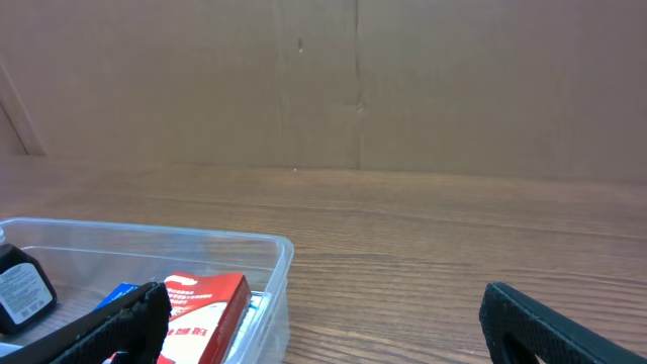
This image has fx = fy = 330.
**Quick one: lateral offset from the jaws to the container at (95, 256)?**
23.8cm to the left.

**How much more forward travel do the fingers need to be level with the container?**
20.5cm.

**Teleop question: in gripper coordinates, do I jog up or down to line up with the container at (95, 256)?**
Down.

